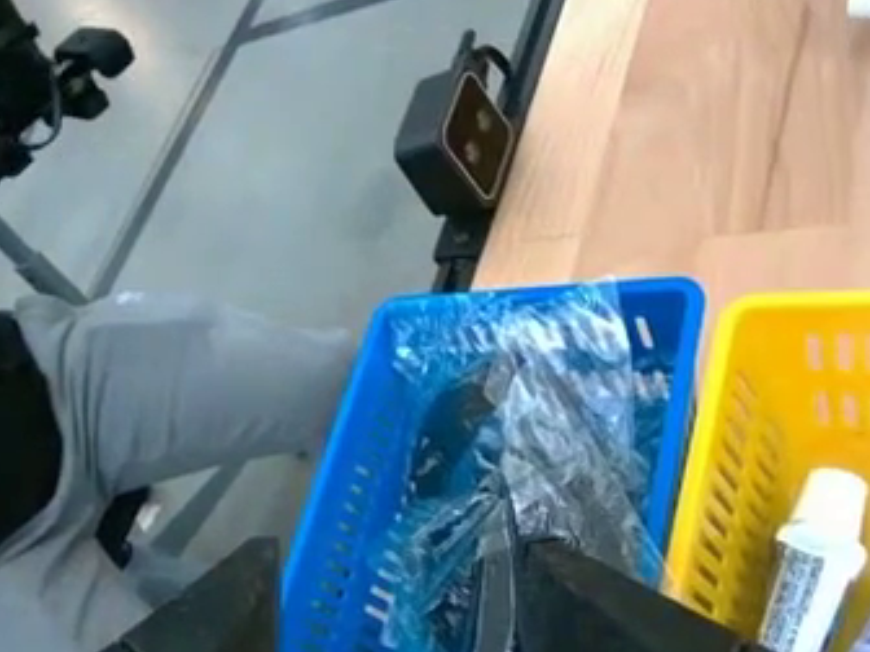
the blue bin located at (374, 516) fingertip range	18 centimetres
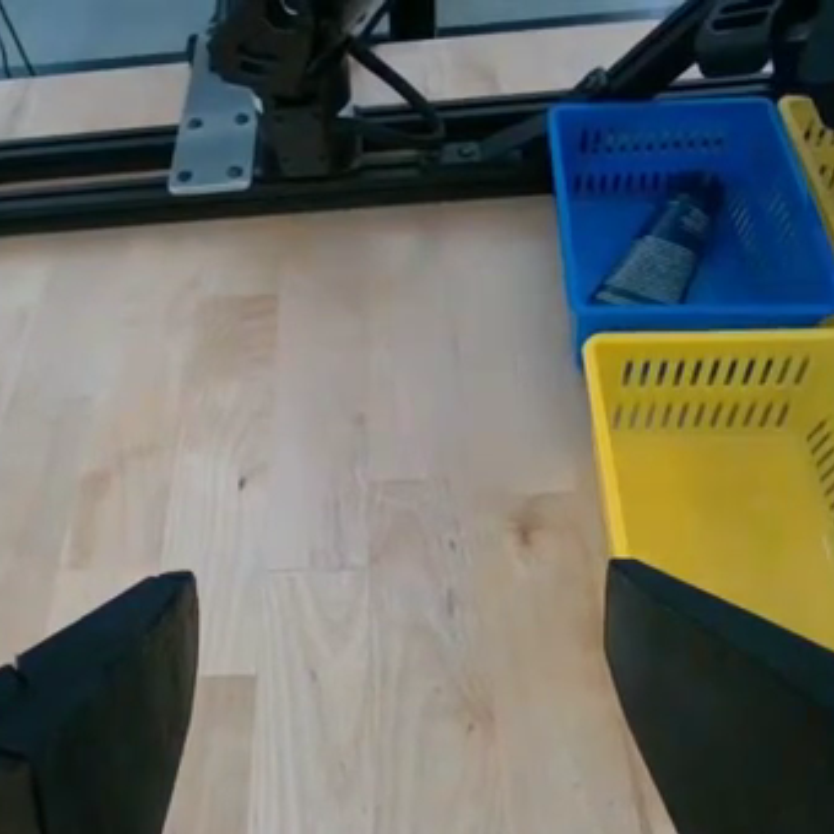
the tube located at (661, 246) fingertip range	36 centimetres
